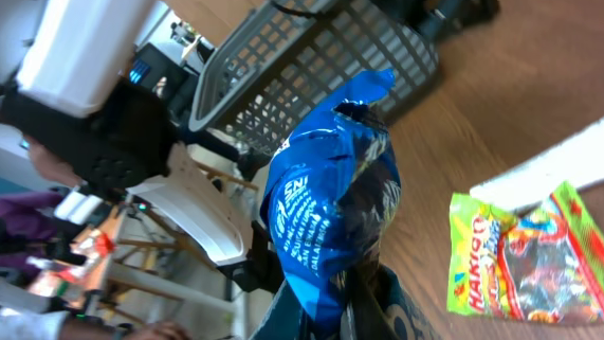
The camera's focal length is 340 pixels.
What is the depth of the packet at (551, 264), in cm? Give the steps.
Real size ≈ 13.7 cm
Edges: (546, 322), (560, 184)
Apparent size = √((560 − 546)² + (322 − 184)²) = 139 px
Distance = focal length × real size ÷ apparent size = 340 × 13.7 ÷ 139 = 33.5 cm
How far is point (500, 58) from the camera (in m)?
0.575
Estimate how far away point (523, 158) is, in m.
0.458
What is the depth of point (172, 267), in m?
3.272
